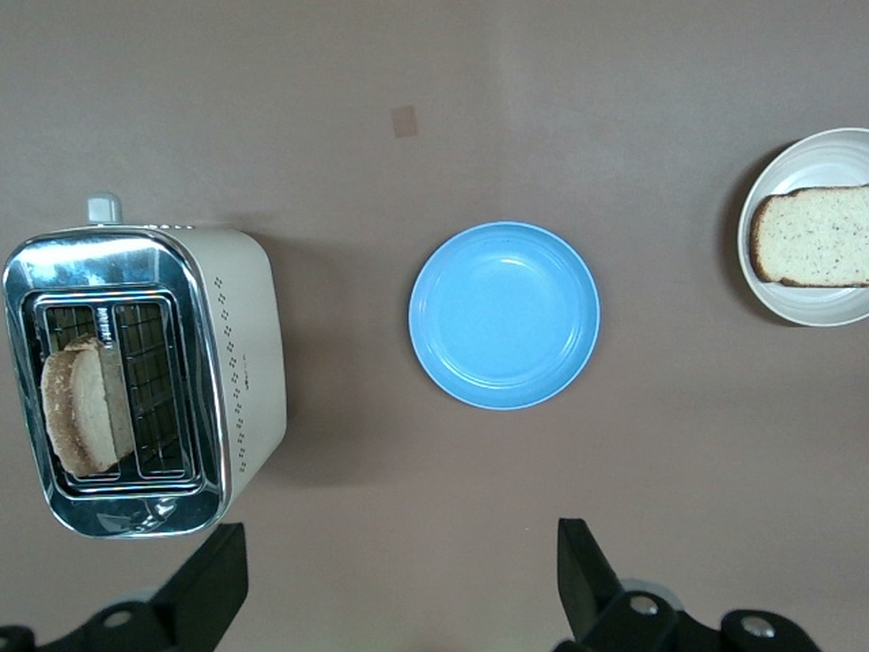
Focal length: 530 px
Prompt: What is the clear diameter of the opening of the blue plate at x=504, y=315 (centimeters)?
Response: 18.5

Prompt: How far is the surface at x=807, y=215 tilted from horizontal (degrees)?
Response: 2

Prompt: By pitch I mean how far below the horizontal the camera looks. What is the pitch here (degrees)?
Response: 80

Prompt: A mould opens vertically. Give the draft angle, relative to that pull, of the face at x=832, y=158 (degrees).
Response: 80

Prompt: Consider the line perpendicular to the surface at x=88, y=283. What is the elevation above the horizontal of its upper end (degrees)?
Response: 88

